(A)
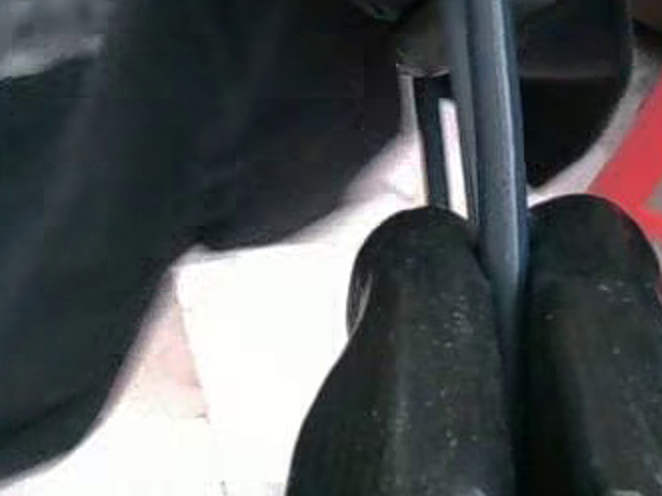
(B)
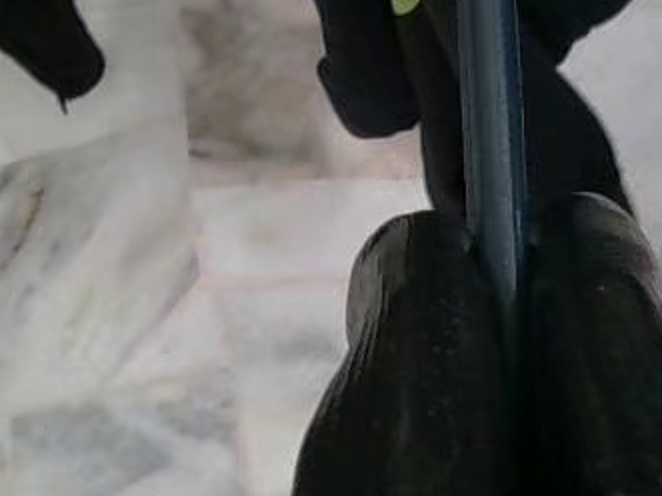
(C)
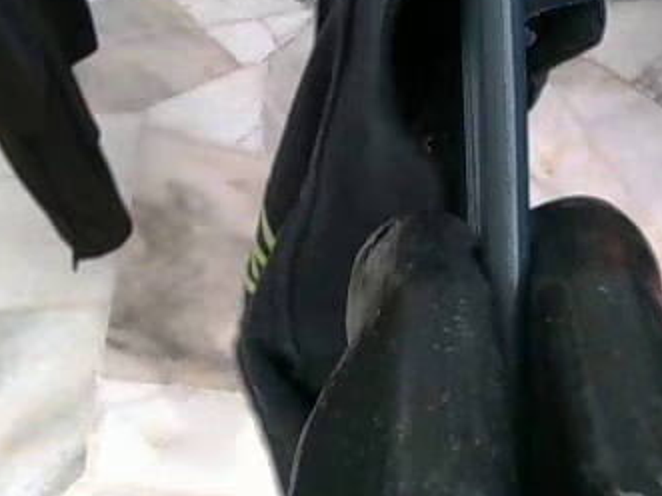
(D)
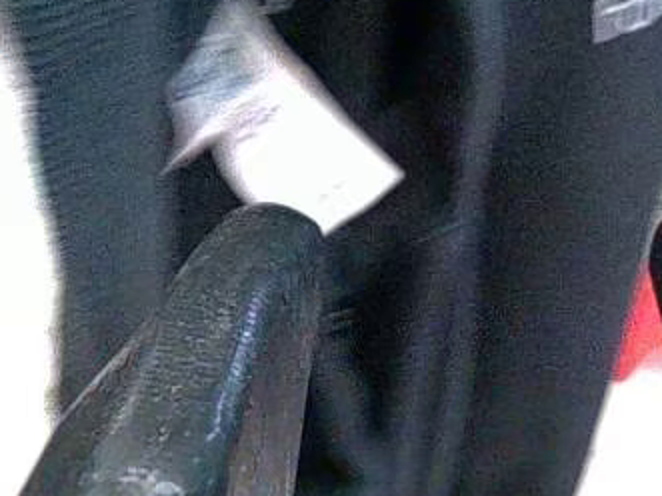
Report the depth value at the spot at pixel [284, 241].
About 8.7 cm

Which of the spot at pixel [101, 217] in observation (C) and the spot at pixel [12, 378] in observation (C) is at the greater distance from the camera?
The spot at pixel [12, 378] in observation (C)

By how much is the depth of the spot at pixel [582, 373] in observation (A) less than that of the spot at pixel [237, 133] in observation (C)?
105.3 cm

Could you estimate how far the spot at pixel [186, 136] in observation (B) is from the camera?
About 97.3 cm

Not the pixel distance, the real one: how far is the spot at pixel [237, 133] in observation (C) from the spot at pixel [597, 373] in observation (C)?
About 107.7 cm

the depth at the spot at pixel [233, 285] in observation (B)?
About 91.4 cm

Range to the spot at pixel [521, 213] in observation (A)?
About 8.2 cm

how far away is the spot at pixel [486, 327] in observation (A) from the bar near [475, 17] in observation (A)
About 3.4 cm

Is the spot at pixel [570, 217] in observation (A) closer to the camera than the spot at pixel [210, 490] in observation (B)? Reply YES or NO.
YES

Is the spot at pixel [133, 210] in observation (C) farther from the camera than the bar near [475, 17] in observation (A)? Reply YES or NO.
YES

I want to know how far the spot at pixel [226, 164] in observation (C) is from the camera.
About 108.9 cm

